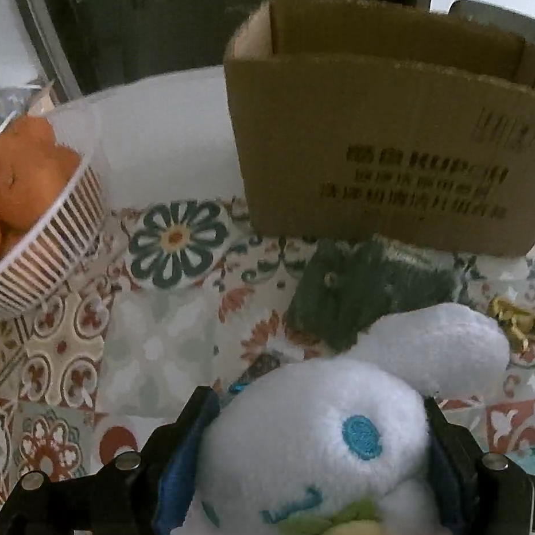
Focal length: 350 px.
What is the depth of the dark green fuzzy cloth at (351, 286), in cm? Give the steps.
Actual size ~ 10.3 cm
Edges: (286, 316), (423, 253)
Apparent size = sqrt((423 - 286)**2 + (316 - 253)**2) = 151 px
Distance = focal length * actual size / apparent size = 350 * 10.3 / 151 = 23.9 cm
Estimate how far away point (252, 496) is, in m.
0.078
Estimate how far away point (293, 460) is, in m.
0.079
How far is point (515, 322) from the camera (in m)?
0.223
